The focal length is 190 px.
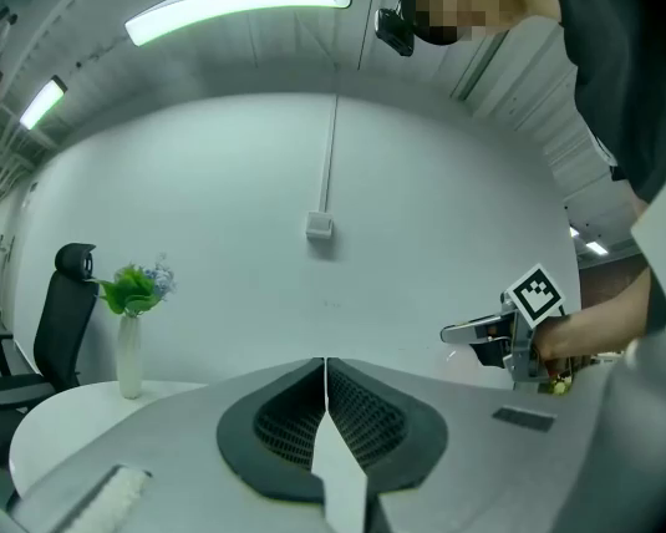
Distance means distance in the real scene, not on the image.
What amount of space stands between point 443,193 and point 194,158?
3.878ft

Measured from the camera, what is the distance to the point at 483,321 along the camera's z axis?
23.1cm

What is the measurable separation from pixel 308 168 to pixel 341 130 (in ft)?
0.961

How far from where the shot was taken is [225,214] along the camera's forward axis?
0.657 meters

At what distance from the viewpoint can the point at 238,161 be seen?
2.329 feet

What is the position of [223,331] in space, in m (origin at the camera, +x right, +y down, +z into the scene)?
(-0.381, 0.230, 0.574)

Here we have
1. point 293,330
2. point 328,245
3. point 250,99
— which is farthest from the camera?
point 250,99

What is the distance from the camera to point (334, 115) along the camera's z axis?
0.804 metres

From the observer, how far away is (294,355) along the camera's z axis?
0.583 metres

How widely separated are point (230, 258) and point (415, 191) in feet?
2.602

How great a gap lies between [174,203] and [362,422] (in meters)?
0.979

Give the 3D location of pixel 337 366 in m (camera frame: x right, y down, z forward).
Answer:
(0.003, 0.054, 0.094)

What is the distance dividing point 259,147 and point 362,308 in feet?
2.677

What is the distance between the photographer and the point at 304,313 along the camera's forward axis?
0.615m

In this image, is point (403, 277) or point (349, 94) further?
point (349, 94)

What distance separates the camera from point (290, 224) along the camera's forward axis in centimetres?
67.1

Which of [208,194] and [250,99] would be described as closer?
[208,194]

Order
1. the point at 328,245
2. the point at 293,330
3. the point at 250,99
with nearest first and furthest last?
the point at 293,330 → the point at 328,245 → the point at 250,99

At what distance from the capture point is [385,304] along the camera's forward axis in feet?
2.116

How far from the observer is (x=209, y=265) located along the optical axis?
0.614 m

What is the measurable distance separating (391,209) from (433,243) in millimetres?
217

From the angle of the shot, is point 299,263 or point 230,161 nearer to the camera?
point 299,263

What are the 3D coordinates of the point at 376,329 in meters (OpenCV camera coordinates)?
(0.152, 0.217, 0.625)
